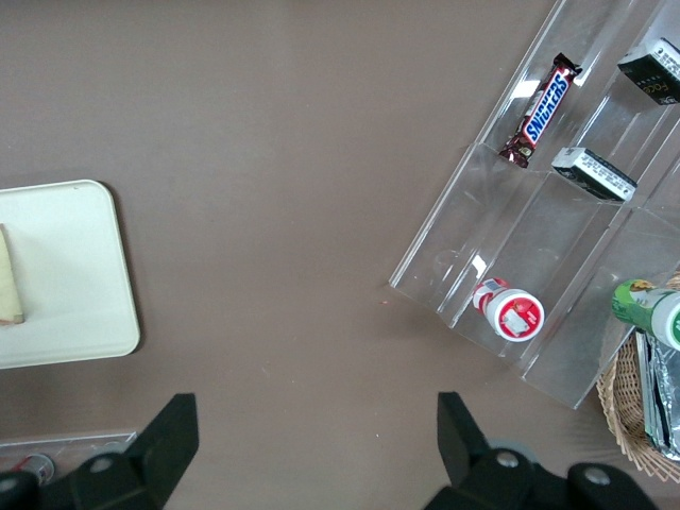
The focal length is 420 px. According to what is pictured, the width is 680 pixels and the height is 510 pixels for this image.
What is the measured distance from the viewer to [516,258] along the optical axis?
1.990 feet

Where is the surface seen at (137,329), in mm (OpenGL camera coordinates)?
(-313, -117, -634)

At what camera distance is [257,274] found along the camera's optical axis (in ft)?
2.040

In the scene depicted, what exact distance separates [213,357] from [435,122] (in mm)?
474

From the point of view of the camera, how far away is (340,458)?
2.149ft

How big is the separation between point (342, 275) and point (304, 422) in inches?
9.29

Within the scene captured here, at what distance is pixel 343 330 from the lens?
0.630 meters

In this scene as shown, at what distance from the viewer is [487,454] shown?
0.103 m

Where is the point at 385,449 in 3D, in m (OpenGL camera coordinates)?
(0.060, -0.306, -0.653)

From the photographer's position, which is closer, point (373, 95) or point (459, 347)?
point (373, 95)

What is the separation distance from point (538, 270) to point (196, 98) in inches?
21.31

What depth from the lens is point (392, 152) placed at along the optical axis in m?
0.597

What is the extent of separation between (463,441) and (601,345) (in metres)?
0.542

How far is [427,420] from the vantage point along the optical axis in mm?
647

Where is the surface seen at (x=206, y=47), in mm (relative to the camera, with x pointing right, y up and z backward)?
(-191, 280, -579)

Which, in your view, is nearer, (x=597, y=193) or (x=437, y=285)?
(x=597, y=193)

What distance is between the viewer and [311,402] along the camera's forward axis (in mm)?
644

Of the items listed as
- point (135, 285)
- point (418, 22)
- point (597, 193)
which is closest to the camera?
point (597, 193)

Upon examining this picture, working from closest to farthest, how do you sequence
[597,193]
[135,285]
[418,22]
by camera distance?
[597,193], [418,22], [135,285]

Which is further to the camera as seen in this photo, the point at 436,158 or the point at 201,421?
the point at 201,421

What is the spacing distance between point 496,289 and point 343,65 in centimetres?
36.2

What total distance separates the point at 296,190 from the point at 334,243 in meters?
0.093

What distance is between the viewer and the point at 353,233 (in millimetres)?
613
